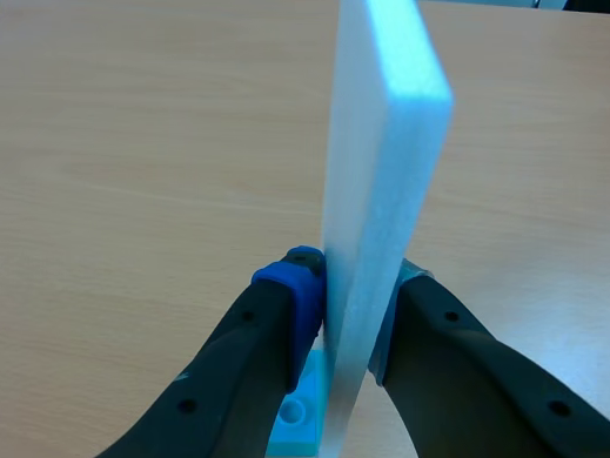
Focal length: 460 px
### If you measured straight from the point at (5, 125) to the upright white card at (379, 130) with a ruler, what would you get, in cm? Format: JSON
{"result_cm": 30}

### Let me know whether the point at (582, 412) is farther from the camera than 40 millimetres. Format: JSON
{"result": true}

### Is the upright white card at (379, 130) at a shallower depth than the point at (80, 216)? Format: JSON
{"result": true}

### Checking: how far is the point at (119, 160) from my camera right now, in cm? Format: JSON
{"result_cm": 26}

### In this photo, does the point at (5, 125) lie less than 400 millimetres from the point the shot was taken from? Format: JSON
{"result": true}

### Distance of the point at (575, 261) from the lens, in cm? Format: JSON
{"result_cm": 23}

